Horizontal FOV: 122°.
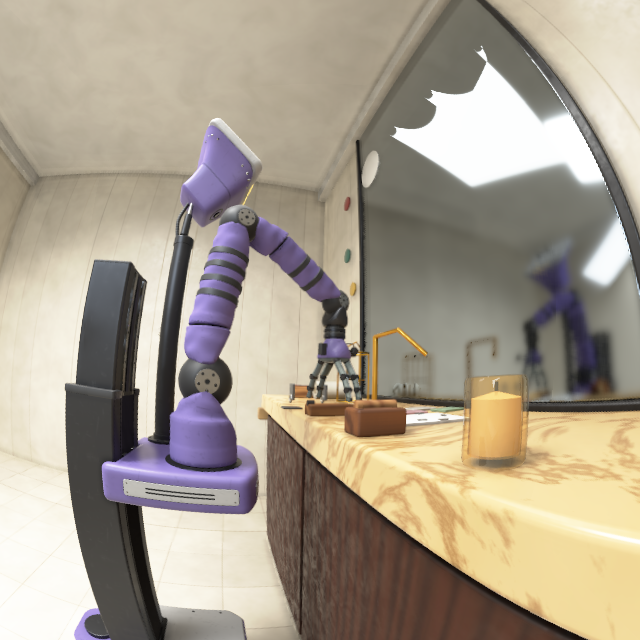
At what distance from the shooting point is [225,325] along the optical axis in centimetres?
58.9

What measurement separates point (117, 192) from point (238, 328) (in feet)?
6.129

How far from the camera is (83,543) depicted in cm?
35.6

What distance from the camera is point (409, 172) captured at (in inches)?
51.22

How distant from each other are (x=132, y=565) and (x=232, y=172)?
3.352 feet

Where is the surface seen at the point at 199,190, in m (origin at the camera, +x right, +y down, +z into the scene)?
(-0.342, -0.368, 0.754)

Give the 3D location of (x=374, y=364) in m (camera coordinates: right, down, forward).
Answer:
(0.190, 0.155, 1.030)

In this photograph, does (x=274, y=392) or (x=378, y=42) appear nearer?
(x=378, y=42)

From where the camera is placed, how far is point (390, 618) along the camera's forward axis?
0.849ft

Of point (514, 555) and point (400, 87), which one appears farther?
point (400, 87)

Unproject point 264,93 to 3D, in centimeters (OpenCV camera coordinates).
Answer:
(-38.9, -158.9, 166.9)

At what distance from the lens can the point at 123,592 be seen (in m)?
0.351

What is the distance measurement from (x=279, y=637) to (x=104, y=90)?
3.280 metres

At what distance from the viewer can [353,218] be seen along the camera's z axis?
6.826ft

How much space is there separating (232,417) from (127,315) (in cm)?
195.0

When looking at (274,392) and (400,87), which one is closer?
(400,87)

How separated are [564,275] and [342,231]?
1888 mm

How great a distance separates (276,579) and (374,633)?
3.730 ft

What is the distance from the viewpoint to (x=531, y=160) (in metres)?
0.623

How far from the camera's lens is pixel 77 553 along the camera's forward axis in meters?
0.820

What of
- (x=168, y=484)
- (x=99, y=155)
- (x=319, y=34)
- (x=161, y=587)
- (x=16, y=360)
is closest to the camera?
(x=168, y=484)

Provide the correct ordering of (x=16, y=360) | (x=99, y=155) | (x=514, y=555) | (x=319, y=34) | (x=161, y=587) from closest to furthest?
(x=514, y=555) → (x=161, y=587) → (x=319, y=34) → (x=16, y=360) → (x=99, y=155)

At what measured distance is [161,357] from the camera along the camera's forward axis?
68.1 cm
